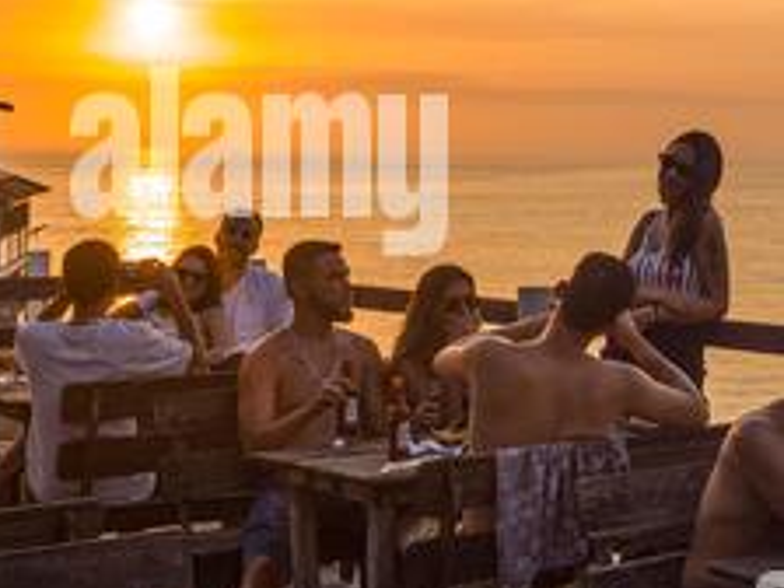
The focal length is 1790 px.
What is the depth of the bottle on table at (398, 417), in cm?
701.2
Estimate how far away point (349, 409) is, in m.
7.273
